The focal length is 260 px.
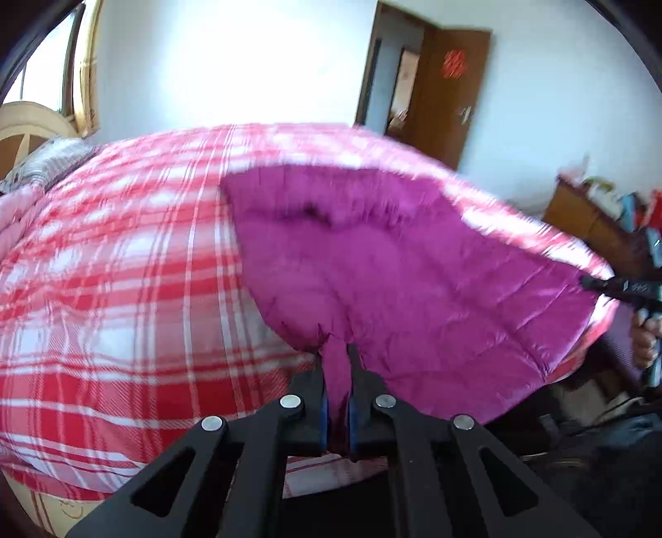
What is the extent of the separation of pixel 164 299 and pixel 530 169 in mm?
2394

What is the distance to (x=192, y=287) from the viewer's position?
0.23 m

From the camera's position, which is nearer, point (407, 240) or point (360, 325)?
point (360, 325)

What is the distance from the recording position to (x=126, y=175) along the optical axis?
454mm

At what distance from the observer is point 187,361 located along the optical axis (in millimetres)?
175

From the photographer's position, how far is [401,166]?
2.255 feet

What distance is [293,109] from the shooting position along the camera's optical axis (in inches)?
77.34

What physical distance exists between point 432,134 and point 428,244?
2.67 metres

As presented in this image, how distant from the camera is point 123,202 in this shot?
1.157 ft

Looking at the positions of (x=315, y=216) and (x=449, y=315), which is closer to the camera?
(x=449, y=315)

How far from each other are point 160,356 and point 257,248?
5.66 inches

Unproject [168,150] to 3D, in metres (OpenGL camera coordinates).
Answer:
(-0.539, 0.436, -0.619)

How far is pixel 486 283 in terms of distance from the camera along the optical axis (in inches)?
10.82

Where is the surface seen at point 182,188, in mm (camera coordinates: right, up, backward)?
(-295, 187, -408)

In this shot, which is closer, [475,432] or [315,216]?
[475,432]

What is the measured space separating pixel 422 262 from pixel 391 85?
4.67 metres

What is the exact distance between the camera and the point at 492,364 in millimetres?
182

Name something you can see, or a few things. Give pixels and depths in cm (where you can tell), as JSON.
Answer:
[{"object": "large magenta quilted jacket", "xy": [405, 273], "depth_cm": 26.7}, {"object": "brown door", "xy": [455, 90], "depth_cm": 176.1}, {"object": "wooden cabinet", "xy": [588, 223]}, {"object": "striped pillow", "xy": [49, 161]}]
